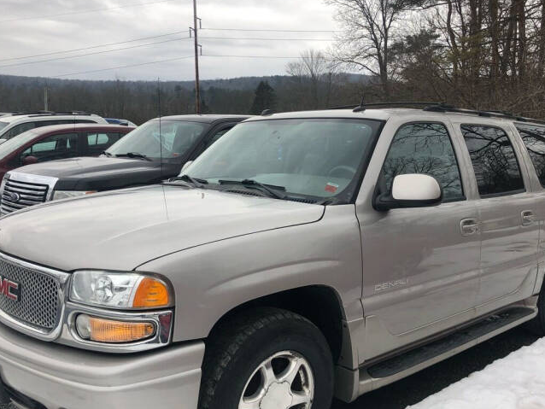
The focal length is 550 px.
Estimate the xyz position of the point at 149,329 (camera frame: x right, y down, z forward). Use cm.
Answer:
(-49, 49, 218)

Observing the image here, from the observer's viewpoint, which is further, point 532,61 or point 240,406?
point 532,61

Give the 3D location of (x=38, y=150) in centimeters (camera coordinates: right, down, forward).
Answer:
(-378, -87, 909)

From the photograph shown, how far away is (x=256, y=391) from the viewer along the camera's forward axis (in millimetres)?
2533

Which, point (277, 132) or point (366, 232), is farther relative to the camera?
point (277, 132)

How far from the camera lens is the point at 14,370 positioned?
92.9 inches

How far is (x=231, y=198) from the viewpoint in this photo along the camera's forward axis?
3128 mm

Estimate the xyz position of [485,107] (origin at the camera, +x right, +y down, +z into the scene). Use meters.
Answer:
(5.88, -2.69, 15.09)

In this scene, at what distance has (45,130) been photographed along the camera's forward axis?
9296 millimetres

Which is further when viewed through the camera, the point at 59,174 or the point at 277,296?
the point at 59,174

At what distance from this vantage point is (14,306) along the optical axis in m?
2.54

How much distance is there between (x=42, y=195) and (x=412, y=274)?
4.61 metres

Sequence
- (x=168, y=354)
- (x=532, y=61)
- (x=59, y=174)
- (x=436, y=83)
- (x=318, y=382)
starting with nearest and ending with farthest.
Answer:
(x=168, y=354), (x=318, y=382), (x=59, y=174), (x=532, y=61), (x=436, y=83)

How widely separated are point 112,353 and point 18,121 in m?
10.8

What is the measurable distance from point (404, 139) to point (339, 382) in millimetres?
1521

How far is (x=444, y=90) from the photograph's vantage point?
18141mm

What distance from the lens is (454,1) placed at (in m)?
22.1

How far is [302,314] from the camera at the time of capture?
9.63ft

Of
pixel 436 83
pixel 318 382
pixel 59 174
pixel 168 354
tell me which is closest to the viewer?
pixel 168 354

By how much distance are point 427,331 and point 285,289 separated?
123cm

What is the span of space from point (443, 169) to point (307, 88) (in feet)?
196

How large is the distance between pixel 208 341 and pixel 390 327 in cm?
115

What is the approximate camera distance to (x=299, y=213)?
2.78 metres
